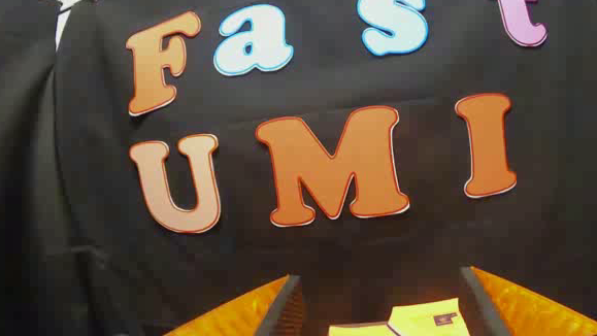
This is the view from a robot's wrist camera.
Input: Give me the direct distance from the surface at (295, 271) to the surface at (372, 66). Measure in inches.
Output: 27.6
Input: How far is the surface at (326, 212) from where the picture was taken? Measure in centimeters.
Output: 89.0
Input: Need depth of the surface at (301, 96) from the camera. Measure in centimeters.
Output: 87.2
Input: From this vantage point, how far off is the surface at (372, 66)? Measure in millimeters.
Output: 840
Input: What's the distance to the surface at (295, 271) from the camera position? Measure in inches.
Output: 36.7
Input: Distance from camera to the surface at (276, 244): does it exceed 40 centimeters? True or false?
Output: True.
